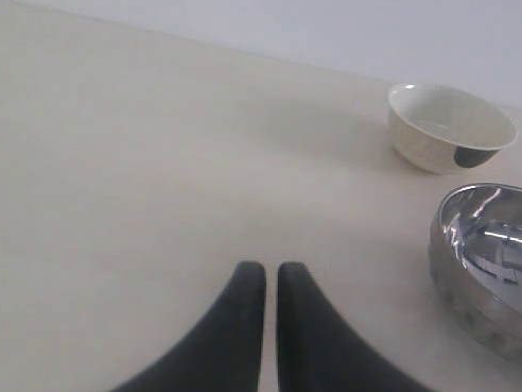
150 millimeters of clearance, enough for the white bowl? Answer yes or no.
Yes
